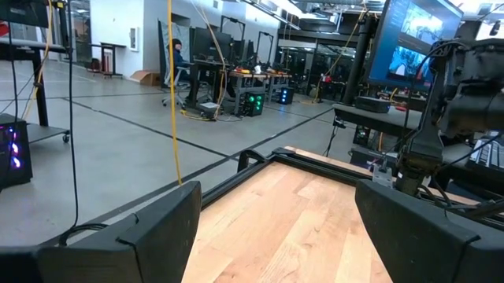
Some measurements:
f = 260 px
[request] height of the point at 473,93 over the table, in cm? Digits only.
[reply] 28.2
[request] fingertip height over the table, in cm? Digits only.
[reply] 23.7
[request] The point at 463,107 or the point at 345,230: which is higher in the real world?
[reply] point at 463,107
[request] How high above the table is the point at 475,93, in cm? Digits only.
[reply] 28.2
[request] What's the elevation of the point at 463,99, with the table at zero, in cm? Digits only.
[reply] 27.1
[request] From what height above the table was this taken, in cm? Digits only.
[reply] 28.9
